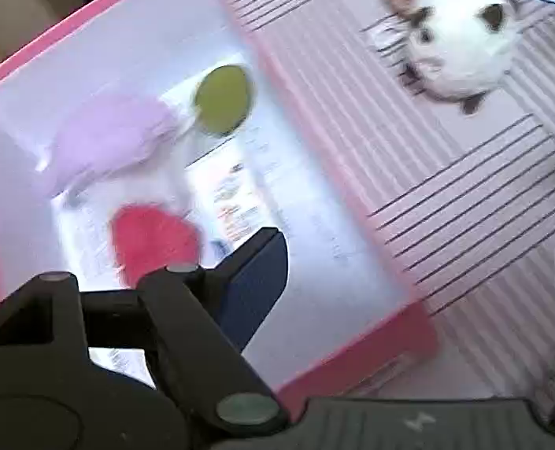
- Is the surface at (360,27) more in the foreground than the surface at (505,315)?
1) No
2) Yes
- 1) No
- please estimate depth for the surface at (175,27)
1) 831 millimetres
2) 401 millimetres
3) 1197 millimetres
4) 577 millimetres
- 2) 401 millimetres
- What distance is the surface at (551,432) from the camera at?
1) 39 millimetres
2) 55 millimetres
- 2) 55 millimetres
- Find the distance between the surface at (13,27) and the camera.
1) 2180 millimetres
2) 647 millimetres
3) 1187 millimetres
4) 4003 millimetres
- 3) 1187 millimetres
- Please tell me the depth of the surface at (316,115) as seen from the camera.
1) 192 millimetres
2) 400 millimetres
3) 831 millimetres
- 2) 400 millimetres
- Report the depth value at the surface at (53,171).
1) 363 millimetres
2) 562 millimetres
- 1) 363 millimetres
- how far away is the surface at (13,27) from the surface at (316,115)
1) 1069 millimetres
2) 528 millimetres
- 1) 1069 millimetres
